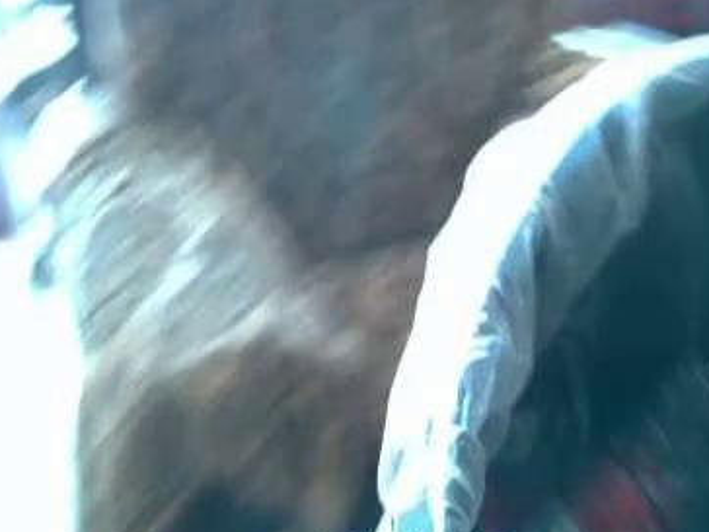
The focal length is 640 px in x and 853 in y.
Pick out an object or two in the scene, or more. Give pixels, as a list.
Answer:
- trash (624,515)

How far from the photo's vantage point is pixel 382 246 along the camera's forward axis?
1.155 metres

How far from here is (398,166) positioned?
1.119 m

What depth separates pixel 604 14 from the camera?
2.322 meters

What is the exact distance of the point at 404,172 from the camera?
1.136m
